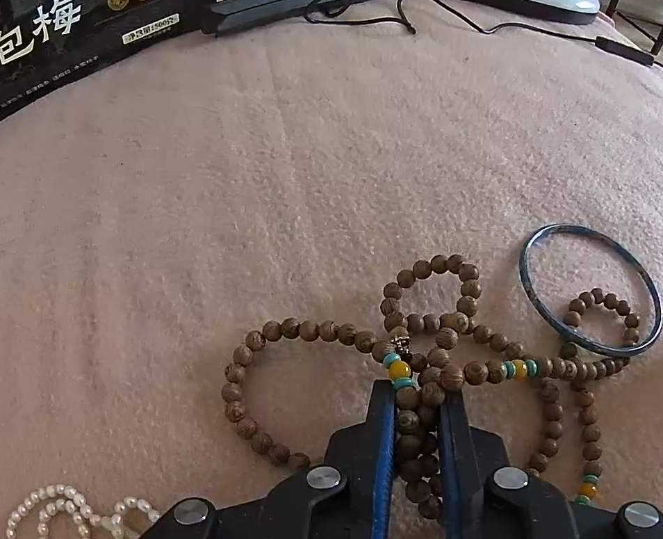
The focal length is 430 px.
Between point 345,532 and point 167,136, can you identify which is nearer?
point 345,532

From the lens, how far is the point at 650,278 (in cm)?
15.5

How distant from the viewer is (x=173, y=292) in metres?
0.154

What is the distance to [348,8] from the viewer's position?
314mm

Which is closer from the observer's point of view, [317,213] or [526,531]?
[526,531]

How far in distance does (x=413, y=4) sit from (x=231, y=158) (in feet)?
0.837

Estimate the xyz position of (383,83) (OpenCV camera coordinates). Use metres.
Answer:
(0.028, -0.112, 0.239)

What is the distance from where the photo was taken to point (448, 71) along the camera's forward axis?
0.829ft

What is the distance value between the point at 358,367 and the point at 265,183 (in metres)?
0.093

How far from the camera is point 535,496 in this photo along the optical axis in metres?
0.062

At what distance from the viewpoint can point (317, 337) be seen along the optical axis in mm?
140

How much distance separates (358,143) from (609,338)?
14.4cm

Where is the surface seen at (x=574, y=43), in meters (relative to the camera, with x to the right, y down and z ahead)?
(0.216, -0.219, 0.315)

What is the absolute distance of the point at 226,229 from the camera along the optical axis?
171mm

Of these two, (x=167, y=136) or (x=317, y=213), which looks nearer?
(x=317, y=213)

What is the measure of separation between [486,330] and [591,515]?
0.084 meters

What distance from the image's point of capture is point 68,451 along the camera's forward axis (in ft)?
0.386

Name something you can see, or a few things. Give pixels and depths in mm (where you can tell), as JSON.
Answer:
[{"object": "tangled brown wooden bead strand", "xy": [423, 439]}, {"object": "blue bangle", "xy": [591, 286]}, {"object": "pink bed blanket", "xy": [274, 196], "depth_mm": 181}]
